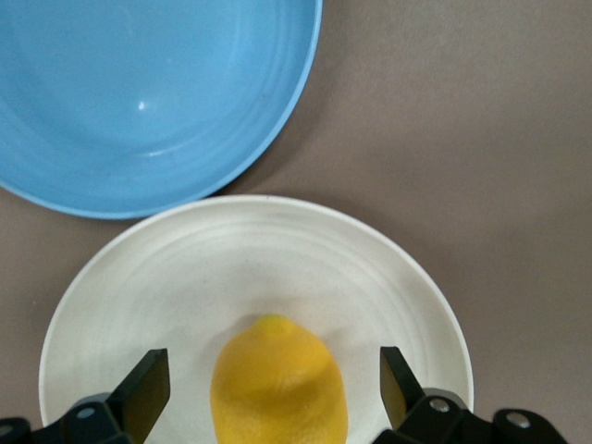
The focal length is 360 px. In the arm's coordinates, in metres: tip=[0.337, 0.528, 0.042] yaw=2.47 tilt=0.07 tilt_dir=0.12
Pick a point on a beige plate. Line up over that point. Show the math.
Beige plate: pixel (250, 249)
Where the gripper would land: (275, 349)
Offset right in the image ≈ -0.016 m
Offset up in the image ≈ 0.041 m
Image right, in the arm's axes = (cos(yaw), sin(yaw)) = (cos(2.47), sin(2.47)) = (-0.783, 0.622)
Image up, in the arm's axes = (-sin(yaw), cos(yaw)) = (-0.622, -0.783)
Move = offset right × image right + offset up × image up = -0.016 × (-0.783, 0.622) + 0.041 × (-0.622, -0.783) = (-0.013, -0.042) m
Goal = tip + move = (0.337, 0.528) + (-0.013, -0.042) = (0.324, 0.486) m
Length of the move = √((-0.013)² + (-0.042)²) = 0.044 m
Lined up before moving (within 0.02 m)? 0.044 ≥ 0.02, so no
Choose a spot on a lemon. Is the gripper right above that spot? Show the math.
Lemon: pixel (277, 384)
Where the gripper would land: (275, 349)
Offset right in the image ≈ 0.001 m
Offset up in the image ≈ -0.011 m
Image right, in the arm's axes = (cos(yaw), sin(yaw)) = (cos(2.47), sin(2.47)) = (-0.783, 0.622)
Image up, in the arm's axes = (-sin(yaw), cos(yaw)) = (-0.622, -0.783)
Move = offset right × image right + offset up × image up = 0.001 × (-0.783, 0.622) + (-0.011) × (-0.622, -0.783) = (0.006, 0.009) m
Goal = tip + move = (0.337, 0.528) + (0.006, 0.009) = (0.343, 0.537) m
Length of the move = √(0.006² + 0.009²) = 0.011 m
Lined up (within 0.02 m)? 0.011 < 0.02, so yes
